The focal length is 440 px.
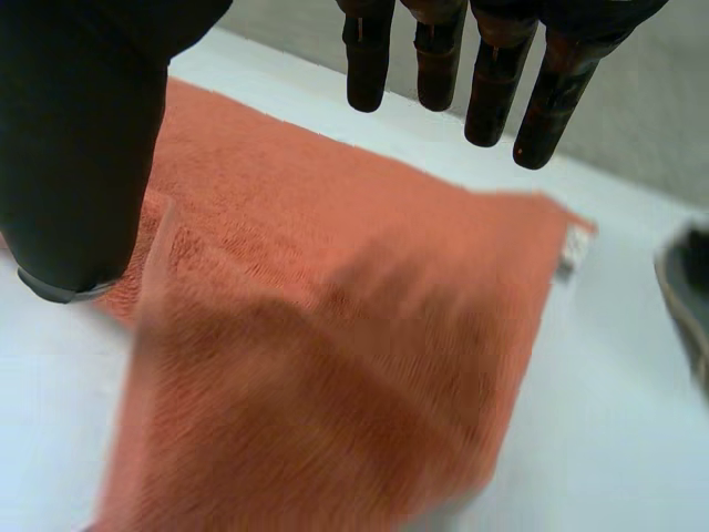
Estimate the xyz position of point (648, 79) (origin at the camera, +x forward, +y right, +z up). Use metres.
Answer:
(0.533, 0.368, 0.226)

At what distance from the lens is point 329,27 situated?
704 millimetres

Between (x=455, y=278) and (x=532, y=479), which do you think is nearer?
(x=532, y=479)

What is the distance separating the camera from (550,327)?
26.2 centimetres

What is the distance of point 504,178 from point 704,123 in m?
0.279

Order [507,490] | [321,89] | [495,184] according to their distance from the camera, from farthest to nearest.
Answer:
[321,89] → [495,184] → [507,490]

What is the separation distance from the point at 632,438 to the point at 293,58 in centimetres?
71.1

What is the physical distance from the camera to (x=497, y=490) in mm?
173

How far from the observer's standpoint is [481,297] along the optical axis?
0.267 metres

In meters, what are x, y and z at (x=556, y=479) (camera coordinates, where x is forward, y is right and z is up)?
(0.180, 0.086, -0.091)

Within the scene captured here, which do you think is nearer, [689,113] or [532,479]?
[532,479]

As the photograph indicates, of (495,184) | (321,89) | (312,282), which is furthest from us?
(321,89)

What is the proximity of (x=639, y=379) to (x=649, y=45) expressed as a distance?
47.2 cm

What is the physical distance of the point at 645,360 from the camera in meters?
0.258

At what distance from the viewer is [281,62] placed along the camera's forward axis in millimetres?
673

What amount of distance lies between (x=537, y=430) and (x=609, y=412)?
4.9 cm

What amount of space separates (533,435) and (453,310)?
7.9cm

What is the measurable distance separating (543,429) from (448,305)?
0.083 meters

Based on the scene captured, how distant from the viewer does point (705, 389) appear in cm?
24.9

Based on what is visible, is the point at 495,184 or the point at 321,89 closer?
the point at 495,184

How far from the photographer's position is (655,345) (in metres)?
0.275

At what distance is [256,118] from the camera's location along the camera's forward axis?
0.406 meters

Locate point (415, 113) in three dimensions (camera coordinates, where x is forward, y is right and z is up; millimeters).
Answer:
(615, 92, 210)
